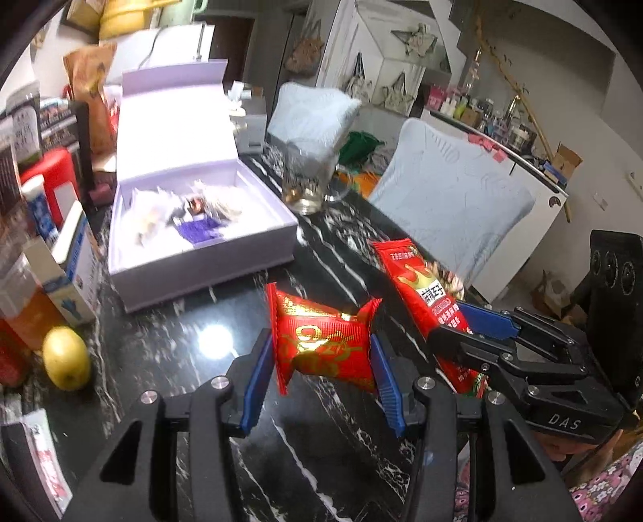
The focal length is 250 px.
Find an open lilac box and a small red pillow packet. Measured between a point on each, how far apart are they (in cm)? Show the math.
Open lilac box: at (201, 265), depth ~ 23.8 cm
Small red pillow packet: at (323, 347), depth ~ 10.1 cm
Offset in the image plane ~ 13.2 cm
Depth offset = 23.8 - 10.1 = 13.7 cm
Distance = sqrt(offset in the image plane**2 + depth offset**2) = sqrt(13.2**2 + 13.7**2) = 19.0 cm
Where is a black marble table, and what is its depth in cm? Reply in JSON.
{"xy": [168, 361], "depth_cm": 18.8}
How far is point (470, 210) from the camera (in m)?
0.553
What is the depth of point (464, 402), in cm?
6.8
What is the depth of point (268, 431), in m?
0.170
